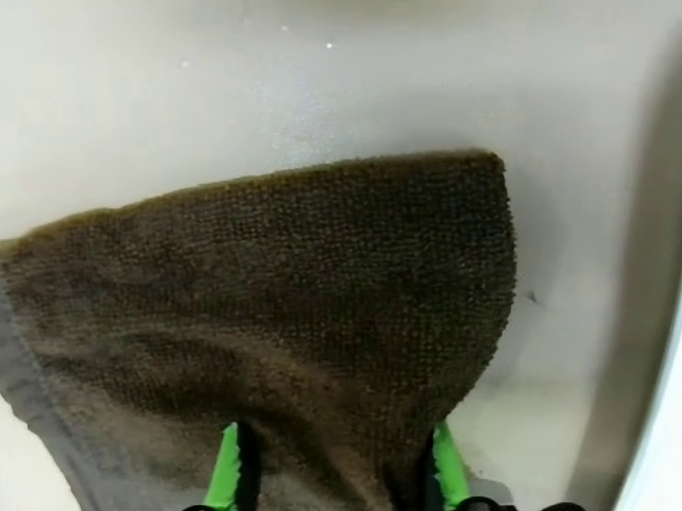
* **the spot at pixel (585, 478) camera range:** 15.9 centimetres.
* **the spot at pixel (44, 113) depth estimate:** 12.8 centimetres.
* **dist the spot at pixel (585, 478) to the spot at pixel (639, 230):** 8.9 centimetres.
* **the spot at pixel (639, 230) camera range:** 13.0 centimetres.
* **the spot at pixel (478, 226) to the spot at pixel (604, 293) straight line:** 4.7 centimetres.
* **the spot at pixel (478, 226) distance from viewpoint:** 12.4 centimetres.
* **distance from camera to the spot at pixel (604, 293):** 13.6 centimetres.
